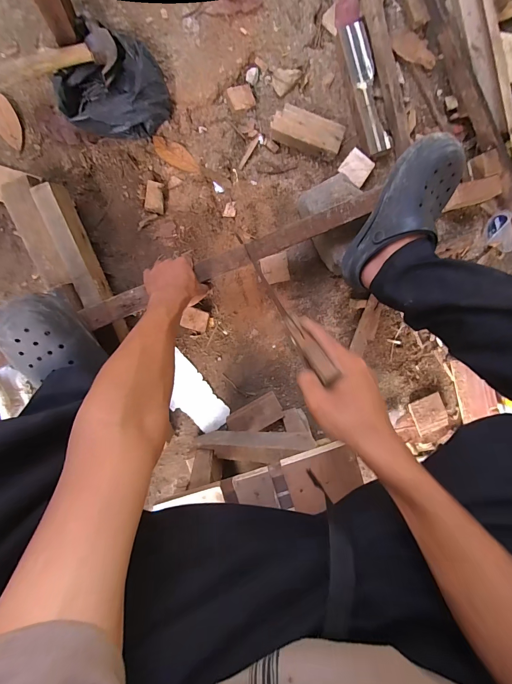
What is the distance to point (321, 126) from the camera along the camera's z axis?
64.1 centimetres

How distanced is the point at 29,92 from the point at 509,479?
1000 millimetres

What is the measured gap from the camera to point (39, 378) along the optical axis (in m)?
0.491

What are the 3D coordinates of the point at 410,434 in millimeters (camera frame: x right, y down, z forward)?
(366, 219, 767)

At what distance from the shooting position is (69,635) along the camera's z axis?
16.8cm

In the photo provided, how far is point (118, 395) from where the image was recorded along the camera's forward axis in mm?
282

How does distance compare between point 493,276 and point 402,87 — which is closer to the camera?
point 493,276

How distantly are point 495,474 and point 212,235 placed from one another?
2.023ft

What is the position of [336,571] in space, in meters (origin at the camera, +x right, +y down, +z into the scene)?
(0.071, 0.202, 0.286)

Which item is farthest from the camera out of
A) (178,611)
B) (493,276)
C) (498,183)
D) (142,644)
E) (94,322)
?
(498,183)

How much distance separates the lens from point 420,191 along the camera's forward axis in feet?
1.698

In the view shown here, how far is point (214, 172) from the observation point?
673 mm

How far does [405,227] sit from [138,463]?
1.718 ft

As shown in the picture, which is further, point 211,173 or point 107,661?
point 211,173

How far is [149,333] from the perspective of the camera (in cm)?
35.7

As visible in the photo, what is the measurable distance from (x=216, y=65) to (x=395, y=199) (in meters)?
0.456

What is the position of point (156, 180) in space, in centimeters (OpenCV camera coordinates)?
(-20.5, -33.4, 66.9)

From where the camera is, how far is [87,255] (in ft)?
1.982

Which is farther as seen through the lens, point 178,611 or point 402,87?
point 402,87

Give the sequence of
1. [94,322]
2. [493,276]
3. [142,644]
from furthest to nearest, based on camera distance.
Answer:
[94,322]
[493,276]
[142,644]

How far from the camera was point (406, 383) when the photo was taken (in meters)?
0.756

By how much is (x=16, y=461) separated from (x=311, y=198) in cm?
59.7

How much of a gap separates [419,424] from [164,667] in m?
0.704
